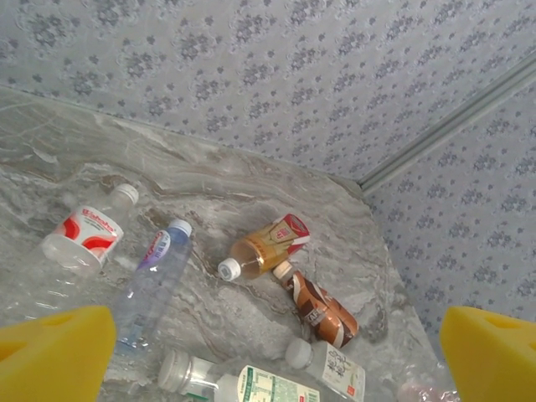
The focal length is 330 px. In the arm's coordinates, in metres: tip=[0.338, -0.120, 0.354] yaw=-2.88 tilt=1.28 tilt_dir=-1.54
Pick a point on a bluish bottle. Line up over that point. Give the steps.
Bluish bottle: pixel (138, 309)
Spot straight below the gripper: below the picture
Gap right in the picture ≈ 0.037 m
Gap up in the picture ≈ 0.138 m
Picture right, in the arm's axes = (cos(yaw), sin(yaw)) = (cos(-2.88), sin(-2.88)) = (-0.966, -0.259)
Picture up, in the arm's axes = (-sin(yaw), cos(yaw)) = (0.259, -0.966)
Move = gap right × picture right + gap up × picture up = 0.037 × (-0.966, -0.259) + 0.138 × (0.259, -0.966) = (0.000, -0.143) m
New position = tip + move = (0.338, -0.120) + (0.000, -0.143) = (0.338, -0.263) m
Length of the move = √(0.000² + (-0.143)²) = 0.143 m
Already lined up (within 0.02 m)? 0.143 ≥ 0.02, so no
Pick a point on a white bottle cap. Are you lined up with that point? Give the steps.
White bottle cap: pixel (298, 351)
Spot straight below the gripper: below the picture
Gap right in the picture ≈ 0.265 m
Gap up in the picture ≈ 0.128 m
Picture right, in the arm's axes = (cos(yaw), sin(yaw)) = (cos(-2.88), sin(-2.88)) = (-0.966, -0.259)
Picture up, in the arm's axes = (-sin(yaw), cos(yaw)) = (0.259, -0.966)
Move = gap right × picture right + gap up × picture up = 0.265 × (-0.966, -0.259) + 0.128 × (0.259, -0.966) = (-0.223, -0.192) m
New position = tip + move = (0.338, -0.120) + (-0.223, -0.192) = (0.115, -0.312) m
Length of the move = √((-0.223)² + (-0.192)²) = 0.294 m
Lined up (within 0.02 m)? 0.294 ≥ 0.02, so no
